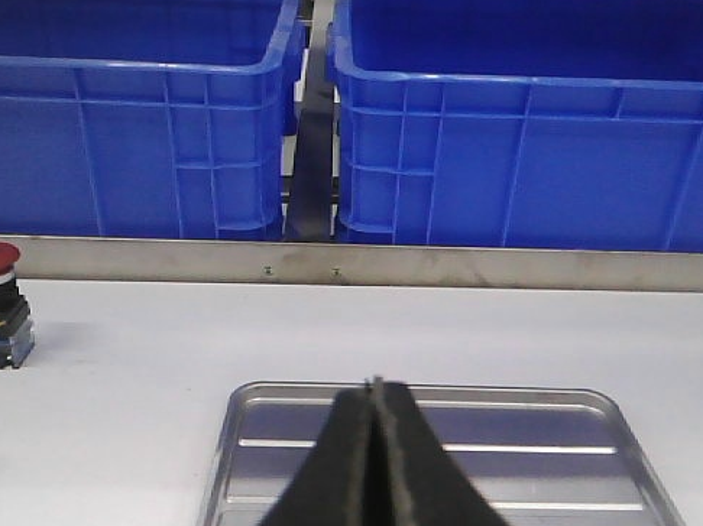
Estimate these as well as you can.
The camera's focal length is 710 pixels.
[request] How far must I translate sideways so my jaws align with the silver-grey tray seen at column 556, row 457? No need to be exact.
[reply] Just about 4 inches to the right.
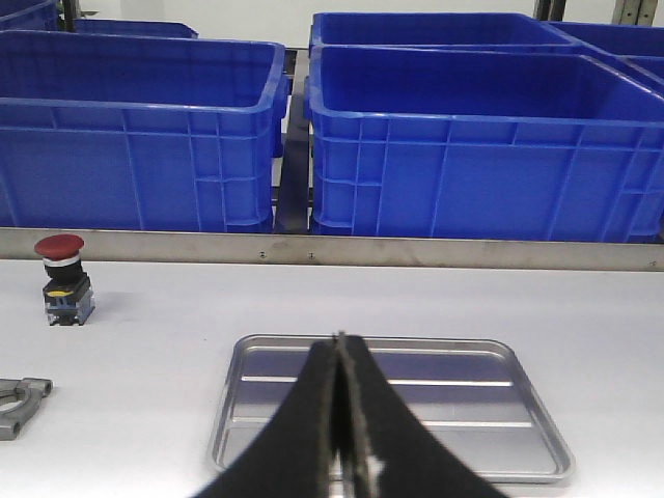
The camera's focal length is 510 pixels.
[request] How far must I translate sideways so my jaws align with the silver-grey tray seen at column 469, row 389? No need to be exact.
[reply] Just about 4 inches to the right.
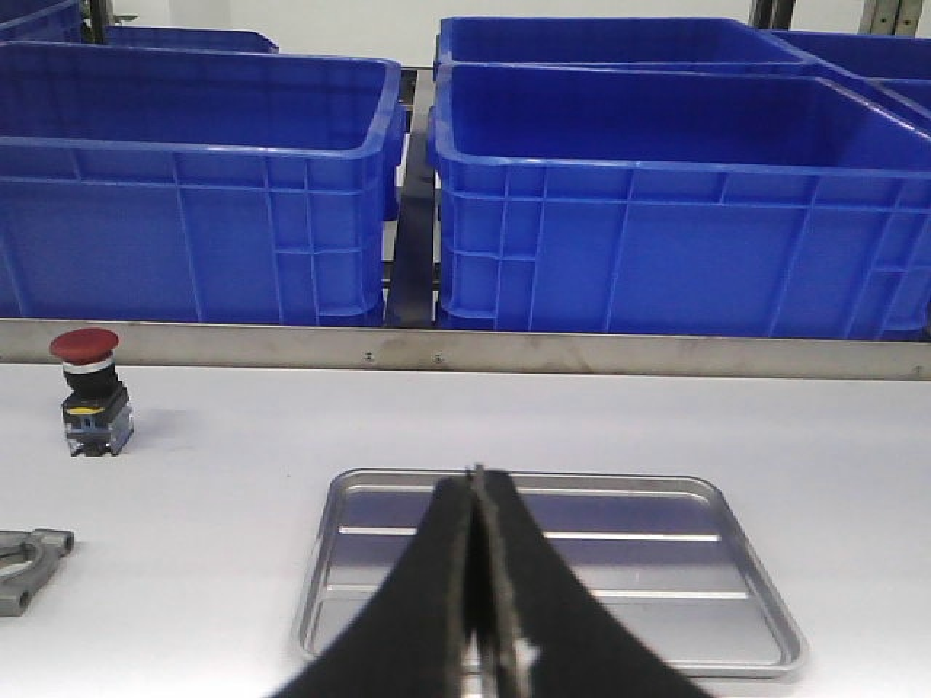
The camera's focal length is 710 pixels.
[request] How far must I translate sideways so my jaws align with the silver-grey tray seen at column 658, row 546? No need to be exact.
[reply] Just about 4 inches to the right.
